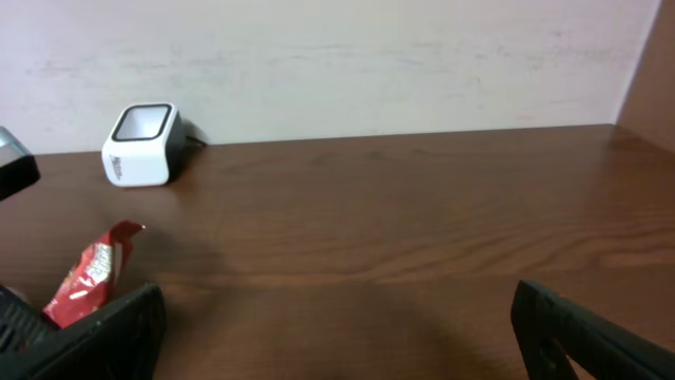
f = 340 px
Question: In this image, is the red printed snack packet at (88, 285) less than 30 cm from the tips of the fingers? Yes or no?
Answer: yes

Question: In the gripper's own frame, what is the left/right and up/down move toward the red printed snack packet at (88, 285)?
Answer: left 13.2 cm, then down 5.1 cm

